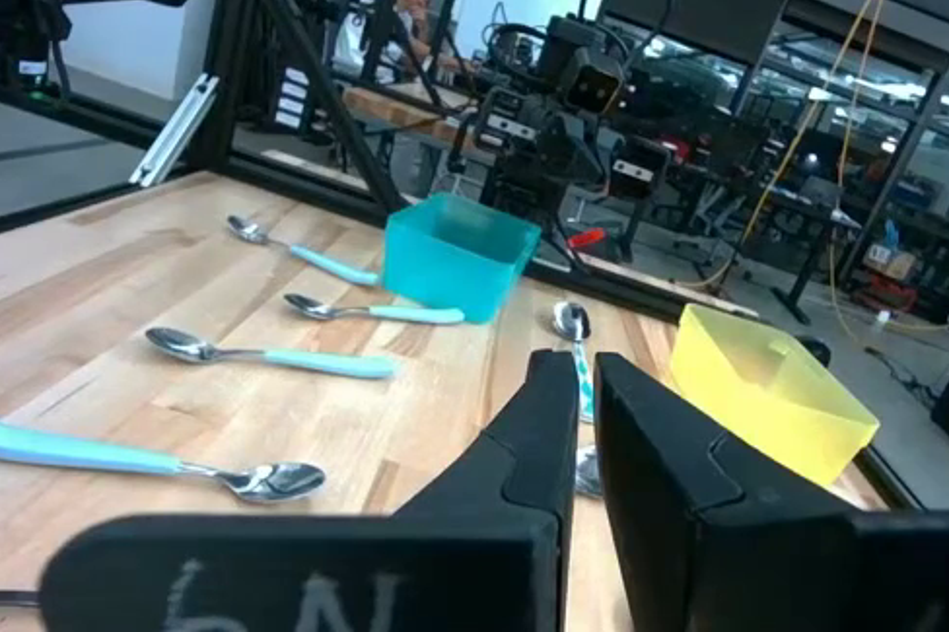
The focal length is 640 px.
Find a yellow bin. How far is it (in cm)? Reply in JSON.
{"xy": [823, 430], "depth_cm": 49.0}
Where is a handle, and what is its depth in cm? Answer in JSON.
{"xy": [10, 444], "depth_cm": 27.9}
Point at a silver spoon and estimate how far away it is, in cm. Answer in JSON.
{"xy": [288, 479], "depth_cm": 31.5}
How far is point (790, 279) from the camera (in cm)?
480.4
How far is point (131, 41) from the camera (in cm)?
312.5
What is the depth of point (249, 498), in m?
0.31
